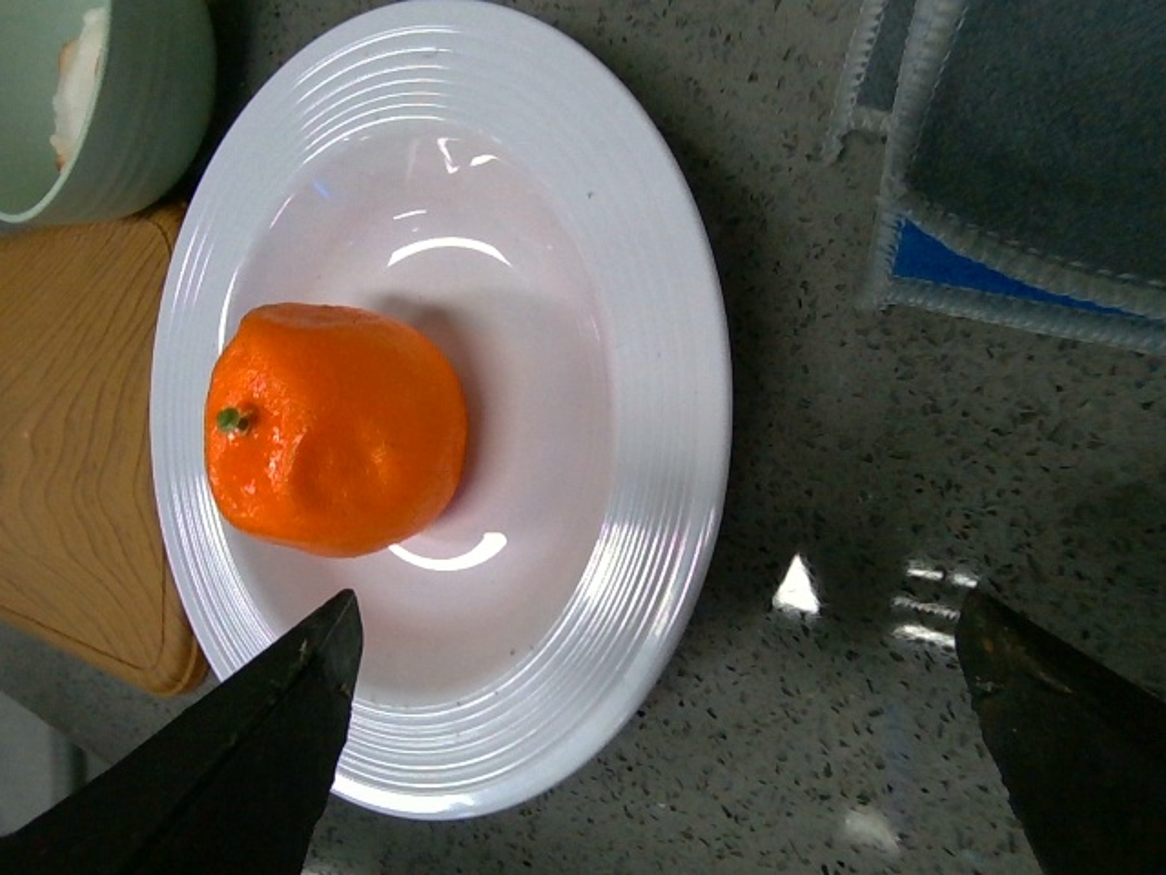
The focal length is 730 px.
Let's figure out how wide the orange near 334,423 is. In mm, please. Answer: 67 mm.
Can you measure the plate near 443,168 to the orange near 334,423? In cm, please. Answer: 7.9 cm.
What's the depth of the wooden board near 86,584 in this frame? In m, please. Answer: 0.329 m.
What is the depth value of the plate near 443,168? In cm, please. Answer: 20.0 cm.
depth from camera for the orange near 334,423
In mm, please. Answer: 175 mm.
